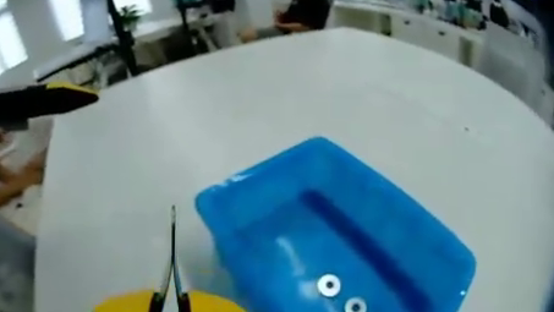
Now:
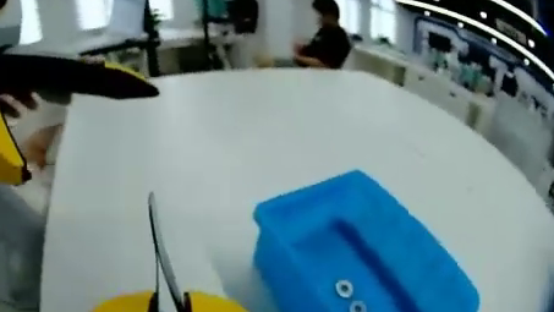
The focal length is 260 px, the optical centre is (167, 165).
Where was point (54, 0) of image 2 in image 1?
[31, 18]
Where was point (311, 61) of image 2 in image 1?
[293, 27]
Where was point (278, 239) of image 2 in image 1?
[219, 226]
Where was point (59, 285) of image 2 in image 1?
[49, 290]
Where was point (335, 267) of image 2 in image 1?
[304, 242]
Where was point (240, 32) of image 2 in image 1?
[217, 11]
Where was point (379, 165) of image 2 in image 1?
[359, 123]
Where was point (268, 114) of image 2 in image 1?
[240, 92]
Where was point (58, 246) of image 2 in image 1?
[47, 256]
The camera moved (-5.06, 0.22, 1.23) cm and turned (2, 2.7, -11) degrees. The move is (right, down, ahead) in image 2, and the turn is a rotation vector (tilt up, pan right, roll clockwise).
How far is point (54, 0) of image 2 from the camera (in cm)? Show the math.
Same point in image 1: (31, 18)
Lens distortion: too large to triangulate
Depth by eye ~ 314.8 cm
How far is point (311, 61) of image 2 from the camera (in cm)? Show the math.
Same point in image 1: (293, 27)
Lens distortion: too large to triangulate
Depth by eye ~ 164.3 cm
